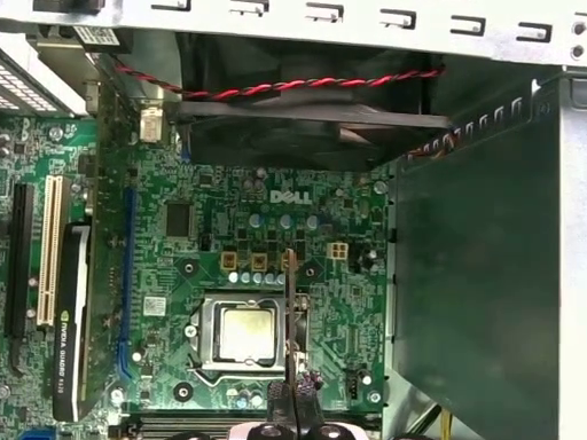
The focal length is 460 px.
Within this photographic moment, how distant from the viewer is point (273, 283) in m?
0.28

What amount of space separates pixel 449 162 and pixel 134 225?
0.18 m

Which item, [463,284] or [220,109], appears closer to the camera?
[220,109]

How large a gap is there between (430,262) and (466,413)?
0.08 m

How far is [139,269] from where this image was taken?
271 mm

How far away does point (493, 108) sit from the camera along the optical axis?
197 mm

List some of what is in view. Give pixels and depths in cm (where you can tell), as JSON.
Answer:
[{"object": "CPU socket", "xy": [242, 332], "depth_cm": 27.3}, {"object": "ram", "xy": [231, 426]}]

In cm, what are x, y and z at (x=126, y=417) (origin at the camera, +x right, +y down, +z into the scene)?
(-10.0, 11.8, 26.4)

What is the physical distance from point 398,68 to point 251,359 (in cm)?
19.1

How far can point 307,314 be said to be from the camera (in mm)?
281

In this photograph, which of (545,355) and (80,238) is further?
(80,238)

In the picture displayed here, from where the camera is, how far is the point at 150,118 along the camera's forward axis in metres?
0.25

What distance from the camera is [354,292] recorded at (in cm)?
29.0

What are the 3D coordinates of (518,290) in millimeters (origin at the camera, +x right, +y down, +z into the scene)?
(85, 27, 177)

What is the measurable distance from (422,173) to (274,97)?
150 mm

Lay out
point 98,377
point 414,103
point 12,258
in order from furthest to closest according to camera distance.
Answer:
point 12,258
point 98,377
point 414,103

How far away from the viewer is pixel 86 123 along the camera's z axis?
27.1 centimetres

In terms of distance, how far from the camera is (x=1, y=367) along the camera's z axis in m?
0.25
